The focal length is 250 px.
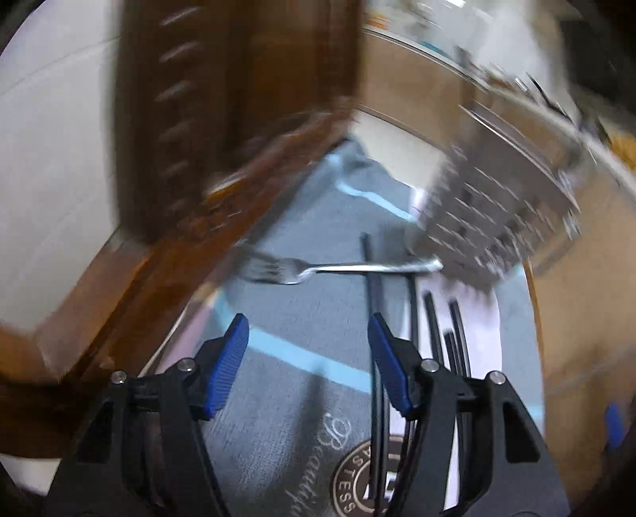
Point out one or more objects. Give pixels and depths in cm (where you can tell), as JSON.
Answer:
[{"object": "perforated utensil holder", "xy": [505, 207], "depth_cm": 15.8}, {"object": "fork", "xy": [312, 269], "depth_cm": 18.9}, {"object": "grey cloth", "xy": [302, 318], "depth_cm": 16.4}, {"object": "black chopsticks", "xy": [374, 302], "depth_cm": 18.6}, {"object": "chair", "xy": [239, 119]}]

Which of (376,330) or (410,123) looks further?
(410,123)

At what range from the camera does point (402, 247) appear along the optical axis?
23.0cm

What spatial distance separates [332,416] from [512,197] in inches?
8.61

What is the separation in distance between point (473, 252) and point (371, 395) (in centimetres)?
16.9

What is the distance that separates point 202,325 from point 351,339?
0.333 feet

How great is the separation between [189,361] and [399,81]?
2.209 meters

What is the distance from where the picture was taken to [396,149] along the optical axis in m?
1.419

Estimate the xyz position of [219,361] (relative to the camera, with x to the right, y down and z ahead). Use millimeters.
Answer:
(-33, 39, 81)

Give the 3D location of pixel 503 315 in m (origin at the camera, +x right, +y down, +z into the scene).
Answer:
(0.221, 0.067, 0.204)

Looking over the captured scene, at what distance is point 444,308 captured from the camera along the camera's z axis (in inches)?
7.73

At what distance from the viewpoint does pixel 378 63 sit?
1.472m

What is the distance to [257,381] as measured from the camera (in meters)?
0.131

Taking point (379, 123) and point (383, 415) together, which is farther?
point (379, 123)

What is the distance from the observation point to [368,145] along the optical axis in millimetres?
1332

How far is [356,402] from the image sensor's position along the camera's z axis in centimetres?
13.6

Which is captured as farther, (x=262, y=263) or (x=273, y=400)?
(x=262, y=263)

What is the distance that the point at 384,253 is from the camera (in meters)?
0.219
